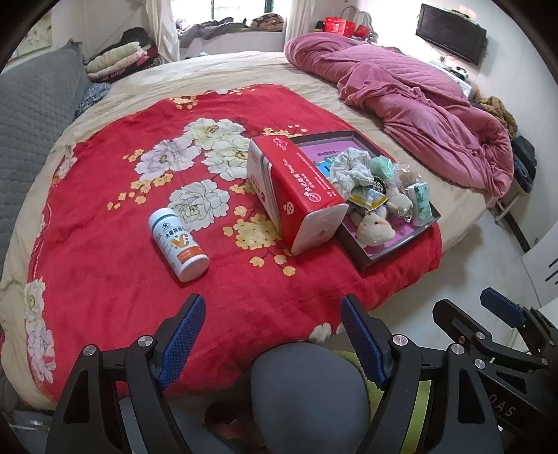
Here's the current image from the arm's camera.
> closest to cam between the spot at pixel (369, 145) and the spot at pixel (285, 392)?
the spot at pixel (285, 392)
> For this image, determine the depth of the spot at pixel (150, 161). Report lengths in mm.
412 mm
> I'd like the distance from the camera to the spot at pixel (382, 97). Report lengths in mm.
525 mm
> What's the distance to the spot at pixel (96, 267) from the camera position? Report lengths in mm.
258 mm
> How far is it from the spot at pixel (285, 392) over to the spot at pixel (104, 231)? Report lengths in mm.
377 mm
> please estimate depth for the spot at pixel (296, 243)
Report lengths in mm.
282 mm
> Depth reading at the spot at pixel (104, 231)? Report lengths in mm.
296 mm
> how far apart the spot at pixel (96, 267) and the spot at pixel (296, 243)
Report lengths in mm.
322 mm
